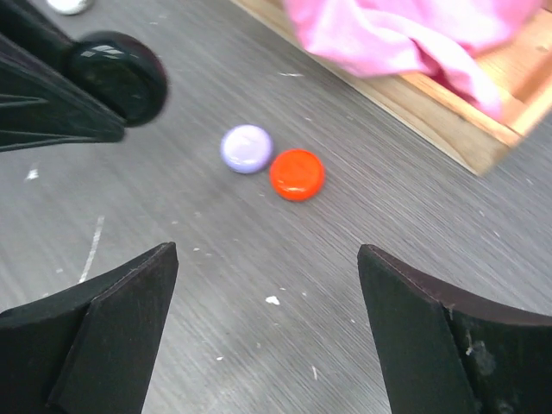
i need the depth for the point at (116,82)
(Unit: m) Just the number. 0.161
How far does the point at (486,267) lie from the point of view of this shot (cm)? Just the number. 28.3
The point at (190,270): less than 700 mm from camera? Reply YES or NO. YES
